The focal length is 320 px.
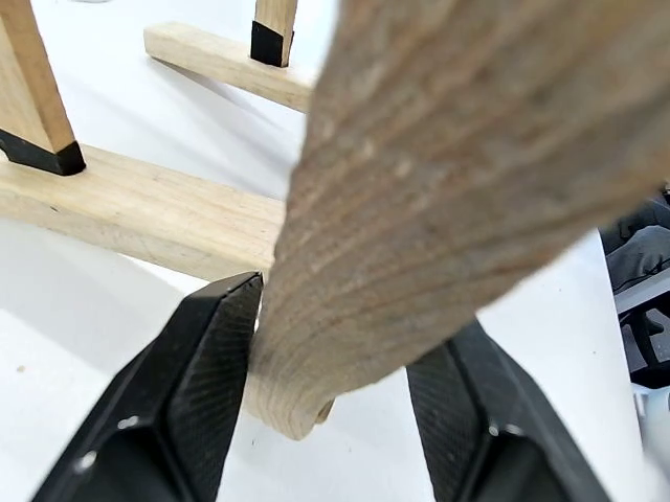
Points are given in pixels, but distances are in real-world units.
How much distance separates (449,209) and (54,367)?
0.490 feet

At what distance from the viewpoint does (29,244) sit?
13.5cm

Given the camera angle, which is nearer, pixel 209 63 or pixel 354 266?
pixel 354 266

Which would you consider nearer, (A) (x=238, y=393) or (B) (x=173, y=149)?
(A) (x=238, y=393)

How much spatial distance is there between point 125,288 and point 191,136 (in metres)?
0.125

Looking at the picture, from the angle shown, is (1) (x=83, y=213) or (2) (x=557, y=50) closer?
(2) (x=557, y=50)

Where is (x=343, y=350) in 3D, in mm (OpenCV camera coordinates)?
(2, 17, 65)

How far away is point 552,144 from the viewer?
1.57 inches

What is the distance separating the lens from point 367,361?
0.065 meters

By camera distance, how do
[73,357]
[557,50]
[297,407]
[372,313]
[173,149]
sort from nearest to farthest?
[557,50], [372,313], [297,407], [73,357], [173,149]

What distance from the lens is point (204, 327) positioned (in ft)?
0.207

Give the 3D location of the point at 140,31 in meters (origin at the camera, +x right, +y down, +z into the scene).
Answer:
(-0.163, -0.200, 0.267)

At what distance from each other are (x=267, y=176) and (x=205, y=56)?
0.104 metres

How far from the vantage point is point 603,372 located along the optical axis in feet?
0.729

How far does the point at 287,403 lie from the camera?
8.8 centimetres

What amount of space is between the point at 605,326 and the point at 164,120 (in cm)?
36.5

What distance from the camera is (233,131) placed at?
23.5cm

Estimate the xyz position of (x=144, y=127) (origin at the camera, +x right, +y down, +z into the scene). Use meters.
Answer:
(-0.122, -0.091, 0.206)

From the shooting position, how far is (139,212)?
0.417 feet

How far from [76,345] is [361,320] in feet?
0.416

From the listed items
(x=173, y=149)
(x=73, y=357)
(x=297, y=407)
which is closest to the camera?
(x=297, y=407)

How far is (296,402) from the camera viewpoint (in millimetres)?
86

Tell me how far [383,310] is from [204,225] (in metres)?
0.097
